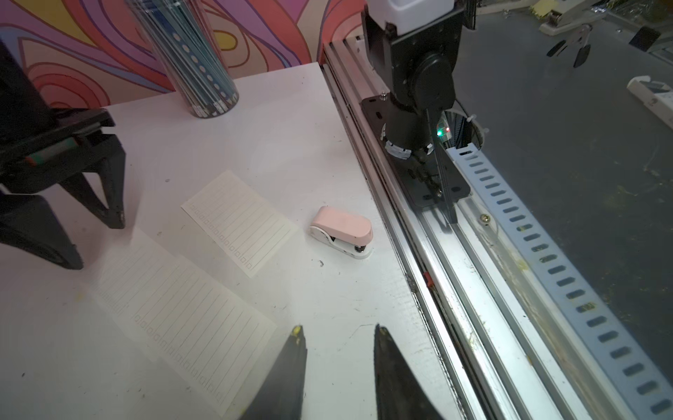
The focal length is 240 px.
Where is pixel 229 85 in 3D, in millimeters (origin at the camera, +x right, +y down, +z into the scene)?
(-173, -180, 374)

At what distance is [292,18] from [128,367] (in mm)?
526

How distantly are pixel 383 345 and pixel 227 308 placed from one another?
0.629 ft

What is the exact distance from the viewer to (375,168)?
31.0 cm

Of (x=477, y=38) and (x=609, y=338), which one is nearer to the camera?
(x=609, y=338)

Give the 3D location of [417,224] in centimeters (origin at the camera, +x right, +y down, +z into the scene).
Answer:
(8.8, 1.9, 25.9)

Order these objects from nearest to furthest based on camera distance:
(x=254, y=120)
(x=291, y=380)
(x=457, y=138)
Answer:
(x=291, y=380) → (x=457, y=138) → (x=254, y=120)

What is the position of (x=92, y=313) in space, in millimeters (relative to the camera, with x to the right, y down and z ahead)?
(-239, 98, 229)

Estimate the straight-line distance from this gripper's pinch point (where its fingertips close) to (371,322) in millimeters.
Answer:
128

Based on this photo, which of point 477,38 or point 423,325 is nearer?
point 423,325

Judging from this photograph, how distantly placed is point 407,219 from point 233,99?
330 mm

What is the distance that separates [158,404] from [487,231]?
0.331 metres

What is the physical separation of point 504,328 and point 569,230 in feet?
0.416

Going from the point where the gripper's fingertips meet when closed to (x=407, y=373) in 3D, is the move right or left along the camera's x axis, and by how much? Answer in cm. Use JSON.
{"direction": "right", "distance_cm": 2.0}

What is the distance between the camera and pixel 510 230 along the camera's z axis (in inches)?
9.69

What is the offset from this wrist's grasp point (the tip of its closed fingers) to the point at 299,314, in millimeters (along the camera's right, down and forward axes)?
(-35, 43, 121)

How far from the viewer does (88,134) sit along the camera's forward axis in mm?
178

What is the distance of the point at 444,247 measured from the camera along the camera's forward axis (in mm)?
244

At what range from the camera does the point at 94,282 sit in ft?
0.804

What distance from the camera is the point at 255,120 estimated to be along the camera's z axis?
369mm

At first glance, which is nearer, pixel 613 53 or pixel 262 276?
pixel 262 276

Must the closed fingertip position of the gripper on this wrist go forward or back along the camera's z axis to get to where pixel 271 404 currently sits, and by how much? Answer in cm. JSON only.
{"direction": "back", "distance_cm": 3.5}

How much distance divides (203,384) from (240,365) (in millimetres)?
30

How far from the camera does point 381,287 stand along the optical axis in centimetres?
22.6

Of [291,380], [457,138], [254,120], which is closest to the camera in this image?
[291,380]

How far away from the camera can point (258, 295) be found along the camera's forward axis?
0.748 ft

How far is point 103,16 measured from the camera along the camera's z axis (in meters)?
0.371
